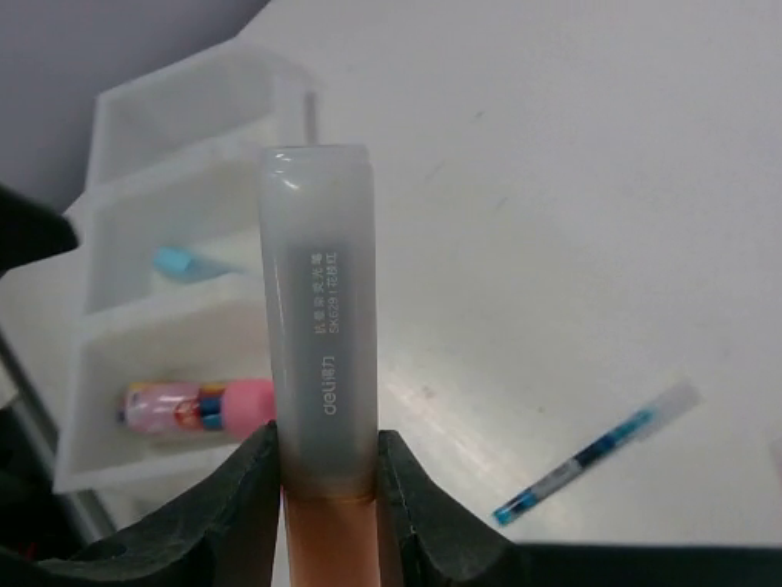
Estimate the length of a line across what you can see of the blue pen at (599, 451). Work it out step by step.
Real size ≈ 14.2 cm
Opposite edges: (498, 520), (695, 388)
Size in the image = sqrt((695 - 498)^2 + (520 - 388)^2) = 237 px
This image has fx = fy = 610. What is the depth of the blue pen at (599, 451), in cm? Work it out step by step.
Distance from the camera = focal length * real size / size in the image = 610 * 14.2 / 237 = 36.5 cm
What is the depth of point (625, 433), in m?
0.360
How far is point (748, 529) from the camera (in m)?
0.324
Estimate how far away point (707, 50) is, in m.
0.435
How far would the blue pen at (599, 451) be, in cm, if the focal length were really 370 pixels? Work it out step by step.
Distance from the camera = focal length * real size / size in the image = 370 * 14.2 / 237 = 22.2 cm
